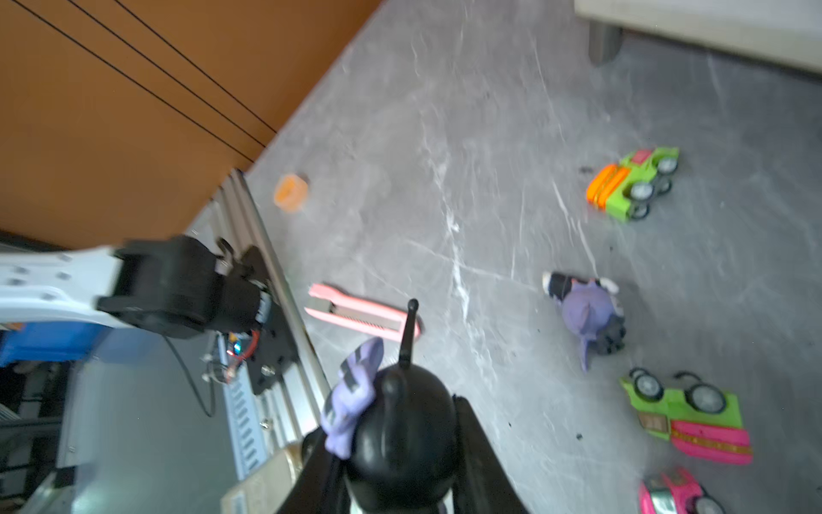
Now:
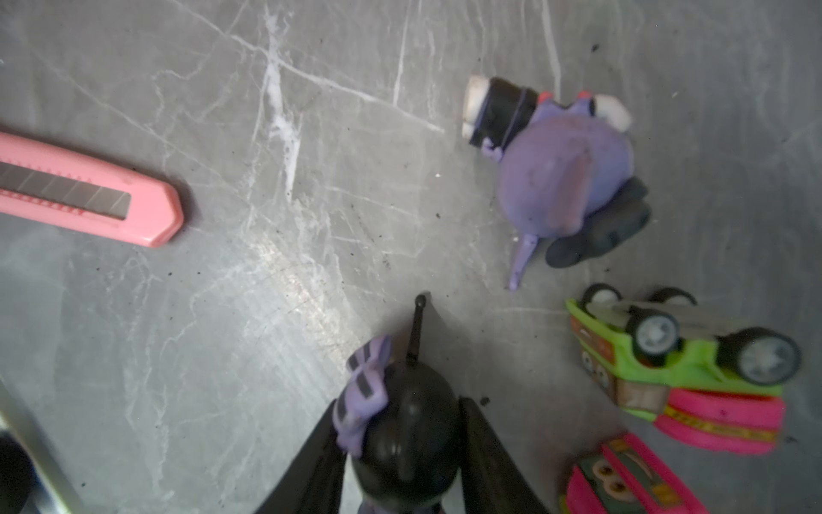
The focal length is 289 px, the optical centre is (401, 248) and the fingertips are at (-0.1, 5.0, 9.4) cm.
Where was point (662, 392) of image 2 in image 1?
[664, 419]
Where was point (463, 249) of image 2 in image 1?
[554, 348]
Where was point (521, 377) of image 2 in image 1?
[600, 422]
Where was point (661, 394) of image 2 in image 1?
[663, 420]
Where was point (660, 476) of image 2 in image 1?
[685, 481]
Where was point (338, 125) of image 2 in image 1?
[486, 289]
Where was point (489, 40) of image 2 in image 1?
[555, 249]
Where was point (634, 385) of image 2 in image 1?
[645, 413]
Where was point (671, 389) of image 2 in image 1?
[671, 420]
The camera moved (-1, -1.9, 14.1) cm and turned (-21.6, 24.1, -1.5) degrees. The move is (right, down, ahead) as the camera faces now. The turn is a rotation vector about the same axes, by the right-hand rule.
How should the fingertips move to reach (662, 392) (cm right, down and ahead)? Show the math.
Match in image 1: (664, 419)
Lens distortion: small
Corrected for the turn = (664, 419) rotated by (21.6, -24.1, 1.5) degrees = (478, 277)
Disparity in x = 478 - 662 = -184 px
Pixels from centre = 478 - 401 = 77 px
Depth = (focal length * move right - pixels from centre * move ahead) / disparity = (289 * (-1) - 77 * 14.1) / (-184) = (-289 - 1085.7) / (-184) = -1374.7 / (-184) = 7.5 cm
Right of the camera ≈ 6.8 cm
Down from the camera ≈ 3.5 cm
From the fingertips = (right, down, depth) - fingertips = (6.8, 3.5, 7.5) - (-0.1, 5.0, 9.4) = (6.9, -1.5, -1.9) cm
Would the fingertips close on that exact spot? no
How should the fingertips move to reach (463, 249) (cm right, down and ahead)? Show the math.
Match in image 1: (554, 348)
Lens distortion: small, but non-square pixels can throw off triangulation
Depth ≈ 10.6 cm
Right of the camera = (x - centre x) * depth / focal length = (463 - 401) * 10.6 / 289 = 2.3 cm
Down from the camera = (y - centre y) * depth / focal length = (249 - 248) * 10.6 / 289 = 0.0 cm
From the fingertips = (right, down, depth) - fingertips = (2.3, 0.0, 10.6) - (-0.1, 5.0, 9.4) = (2.4, -5.0, 1.2) cm
Would the fingertips close on that exact spot? no
